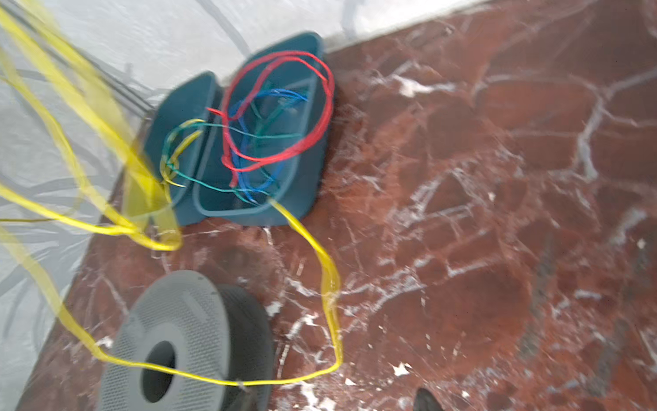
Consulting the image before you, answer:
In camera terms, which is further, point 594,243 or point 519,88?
point 519,88

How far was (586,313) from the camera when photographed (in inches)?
8.11

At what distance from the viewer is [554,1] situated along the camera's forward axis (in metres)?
0.323

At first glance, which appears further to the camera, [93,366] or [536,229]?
[93,366]

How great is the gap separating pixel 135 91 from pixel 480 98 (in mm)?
790

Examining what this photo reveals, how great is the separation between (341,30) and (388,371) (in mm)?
464

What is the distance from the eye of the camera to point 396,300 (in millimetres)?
275

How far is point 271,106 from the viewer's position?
19.09 inches

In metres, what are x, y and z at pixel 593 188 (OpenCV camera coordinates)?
(0.210, -0.012, 0.236)

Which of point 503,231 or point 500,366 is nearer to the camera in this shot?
point 500,366

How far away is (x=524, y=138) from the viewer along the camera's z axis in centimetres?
27.9

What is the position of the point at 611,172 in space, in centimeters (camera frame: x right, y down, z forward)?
(22.2, -2.3, 23.5)

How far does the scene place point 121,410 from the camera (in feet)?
0.983

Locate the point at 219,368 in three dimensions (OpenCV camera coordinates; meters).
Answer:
(-0.098, 0.138, 0.261)

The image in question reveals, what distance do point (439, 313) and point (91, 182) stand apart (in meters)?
0.810

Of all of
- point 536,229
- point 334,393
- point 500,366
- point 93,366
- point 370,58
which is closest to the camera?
point 500,366

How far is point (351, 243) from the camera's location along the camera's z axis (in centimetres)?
32.4

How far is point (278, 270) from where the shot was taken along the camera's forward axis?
1.178 feet

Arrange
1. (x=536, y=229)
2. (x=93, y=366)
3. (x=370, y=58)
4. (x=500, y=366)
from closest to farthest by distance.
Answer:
1. (x=500, y=366)
2. (x=536, y=229)
3. (x=370, y=58)
4. (x=93, y=366)

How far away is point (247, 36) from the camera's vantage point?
550mm

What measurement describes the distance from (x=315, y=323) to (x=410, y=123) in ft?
0.768

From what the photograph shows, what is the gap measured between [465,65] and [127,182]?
67.5cm

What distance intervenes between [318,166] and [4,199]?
25.98 inches
